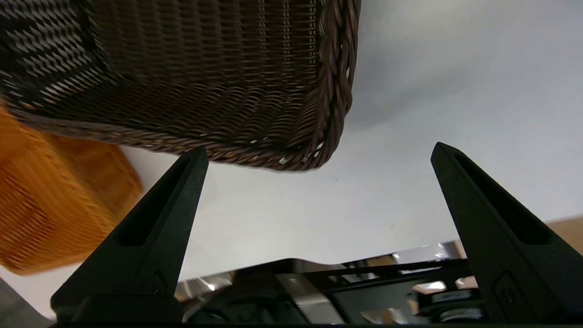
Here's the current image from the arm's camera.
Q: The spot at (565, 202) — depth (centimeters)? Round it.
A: Maybe 29 centimeters.
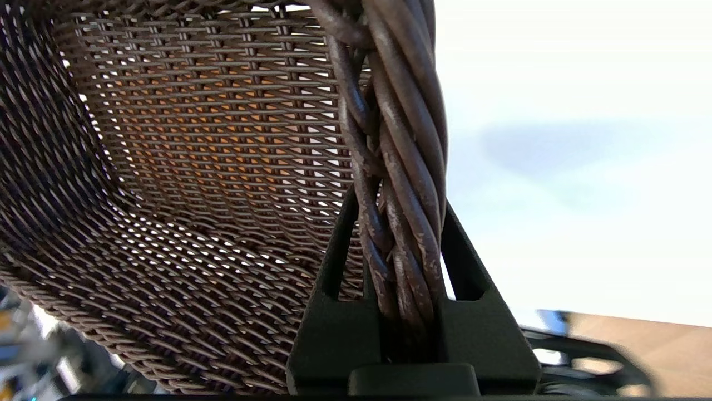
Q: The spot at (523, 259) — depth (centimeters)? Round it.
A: Maybe 42 centimeters.
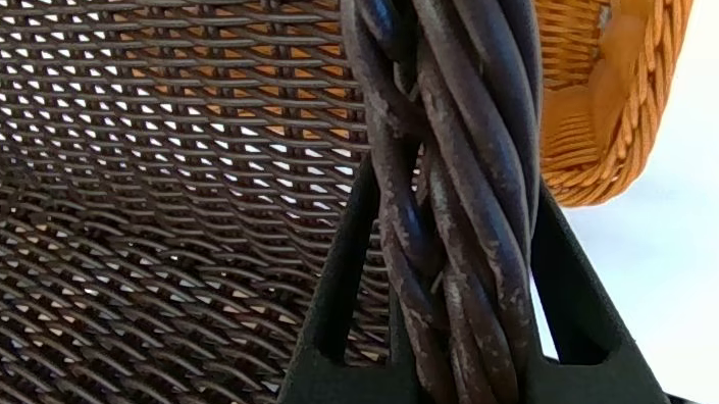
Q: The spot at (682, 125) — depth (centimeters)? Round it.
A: Maybe 36 centimeters.
